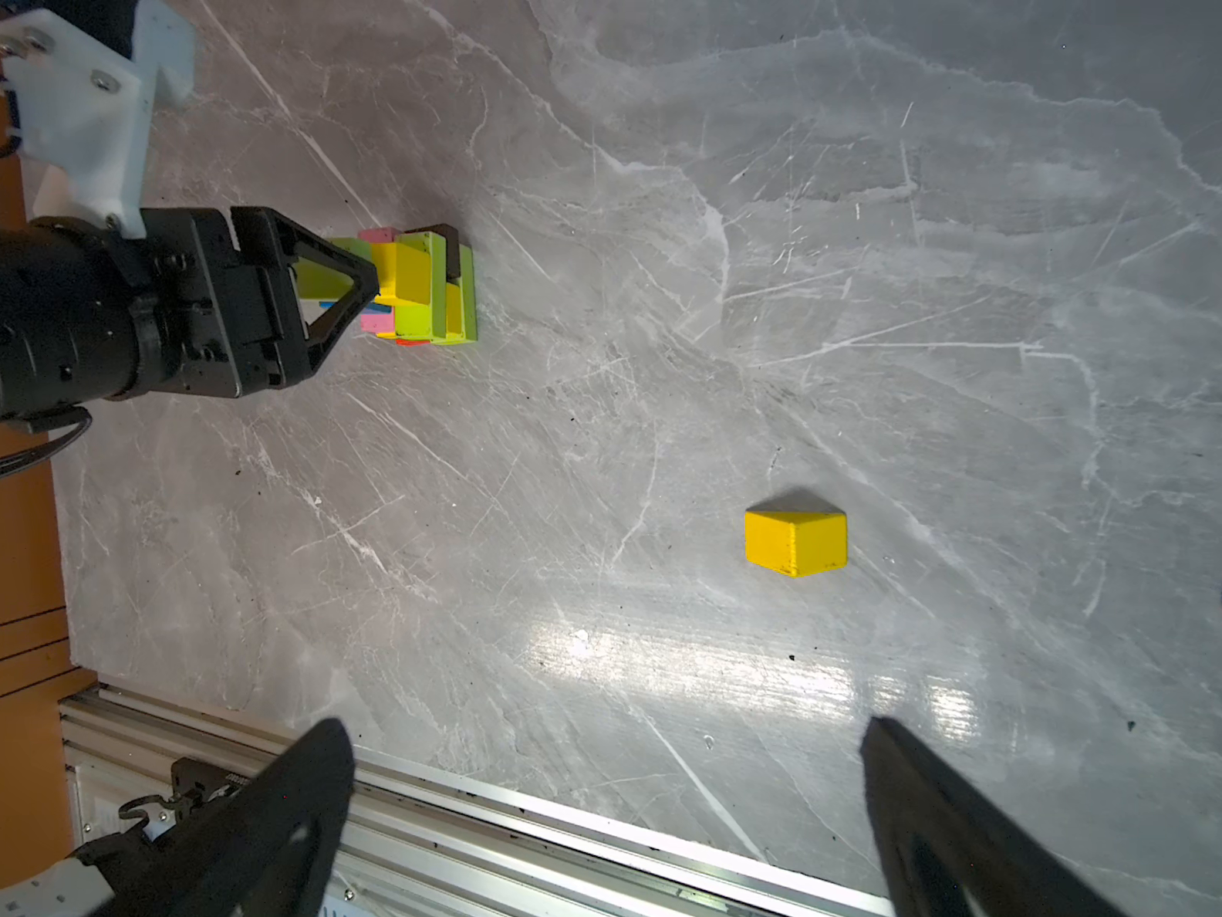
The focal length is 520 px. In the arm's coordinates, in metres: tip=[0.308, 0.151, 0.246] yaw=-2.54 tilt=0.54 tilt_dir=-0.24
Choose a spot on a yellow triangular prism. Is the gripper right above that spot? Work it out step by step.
Yellow triangular prism: pixel (794, 541)
Going straight down, the gripper lands at: (745, 509)
Offset right in the picture ≈ 0.028 m
Offset up in the picture ≈ -0.009 m
Picture right, in the arm's axes = (cos(yaw), sin(yaw)) = (cos(-2.54), sin(-2.54)) = (-0.824, -0.566)
Picture up, in the arm's axes = (-sin(yaw), cos(yaw)) = (0.566, -0.824)
Move = offset right × picture right + offset up × picture up = 0.028 × (-0.824, -0.566) + (-0.009) × (0.566, -0.824) = (-0.028, -0.008) m
Target = tip + move = (0.308, 0.151) + (-0.028, -0.008) = (0.280, 0.143) m
Length of the move = √((-0.028)² + (-0.008)²) = 0.029 m
Lined up (within 0.02 m)? 0.029 ≥ 0.02, so no
